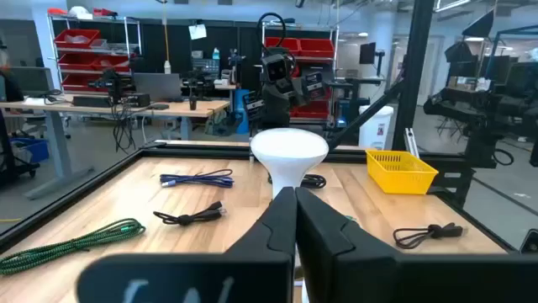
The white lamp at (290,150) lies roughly twenty centimetres from the fingertips.
